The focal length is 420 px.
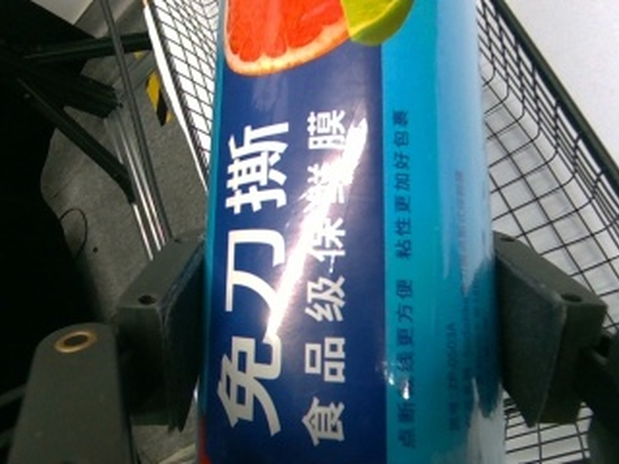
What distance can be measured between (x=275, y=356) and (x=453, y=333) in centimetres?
2.9

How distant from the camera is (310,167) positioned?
70 mm

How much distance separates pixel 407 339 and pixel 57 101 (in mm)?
1779

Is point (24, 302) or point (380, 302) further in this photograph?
point (24, 302)

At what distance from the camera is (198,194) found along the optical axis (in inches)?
51.89

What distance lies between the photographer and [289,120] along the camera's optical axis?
72 millimetres

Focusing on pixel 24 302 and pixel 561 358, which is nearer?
pixel 561 358

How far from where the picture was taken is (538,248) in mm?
208

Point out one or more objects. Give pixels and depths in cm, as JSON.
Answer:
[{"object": "box", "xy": [351, 232], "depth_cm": 6.7}]

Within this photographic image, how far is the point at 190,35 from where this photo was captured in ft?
0.937

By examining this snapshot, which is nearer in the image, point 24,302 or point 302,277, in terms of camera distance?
point 302,277

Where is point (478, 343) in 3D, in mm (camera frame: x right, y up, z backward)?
(29, -19, -72)

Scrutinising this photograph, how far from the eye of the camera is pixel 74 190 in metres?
1.677

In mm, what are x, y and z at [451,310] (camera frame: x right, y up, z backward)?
(23, -12, -68)

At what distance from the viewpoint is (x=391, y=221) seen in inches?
2.62

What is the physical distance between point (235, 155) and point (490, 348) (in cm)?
5.8

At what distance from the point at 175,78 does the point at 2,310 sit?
1.344 meters

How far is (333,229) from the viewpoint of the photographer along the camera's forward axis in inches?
2.65
